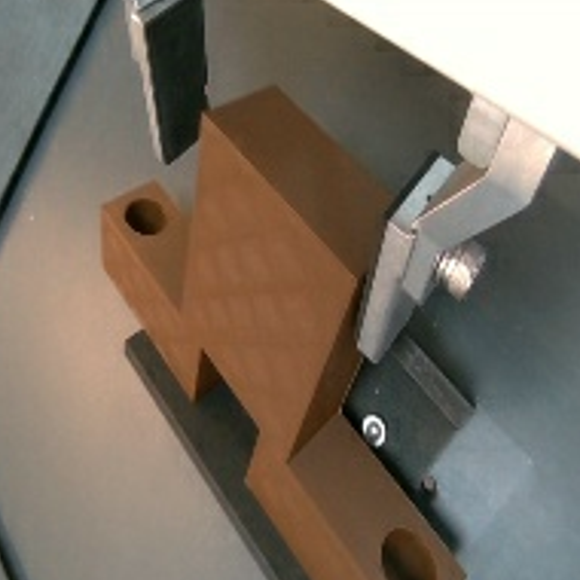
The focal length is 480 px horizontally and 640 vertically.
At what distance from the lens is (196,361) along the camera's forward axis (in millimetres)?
186

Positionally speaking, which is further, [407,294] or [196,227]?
[196,227]

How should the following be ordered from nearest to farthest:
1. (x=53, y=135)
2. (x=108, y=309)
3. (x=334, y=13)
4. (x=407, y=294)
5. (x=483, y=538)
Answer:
(x=407, y=294) → (x=483, y=538) → (x=334, y=13) → (x=108, y=309) → (x=53, y=135)

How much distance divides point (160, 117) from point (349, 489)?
113mm

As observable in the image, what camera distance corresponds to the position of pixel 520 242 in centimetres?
19.1

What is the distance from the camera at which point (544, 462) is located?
18.0 cm

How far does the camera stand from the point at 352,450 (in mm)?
174

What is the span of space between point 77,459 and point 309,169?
0.670ft

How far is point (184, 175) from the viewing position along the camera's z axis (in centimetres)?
25.2

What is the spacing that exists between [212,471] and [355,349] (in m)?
0.076

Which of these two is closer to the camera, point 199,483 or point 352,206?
point 352,206

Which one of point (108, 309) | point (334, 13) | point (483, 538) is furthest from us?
point (108, 309)

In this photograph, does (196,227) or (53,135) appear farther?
(53,135)

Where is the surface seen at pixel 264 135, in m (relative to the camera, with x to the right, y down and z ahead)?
(-0.008, -0.033, 0.137)

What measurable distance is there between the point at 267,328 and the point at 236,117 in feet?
0.156

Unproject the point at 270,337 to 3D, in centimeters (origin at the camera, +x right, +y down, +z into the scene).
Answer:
(-0.6, 1.1, 14.6)

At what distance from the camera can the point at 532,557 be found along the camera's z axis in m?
0.178

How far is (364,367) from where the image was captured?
0.201m

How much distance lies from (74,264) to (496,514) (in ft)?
0.782

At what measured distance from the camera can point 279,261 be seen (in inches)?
5.19

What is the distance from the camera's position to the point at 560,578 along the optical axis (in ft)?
0.572

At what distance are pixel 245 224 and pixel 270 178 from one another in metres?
0.016

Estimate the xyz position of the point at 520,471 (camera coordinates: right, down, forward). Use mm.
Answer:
(85, 51, 183)
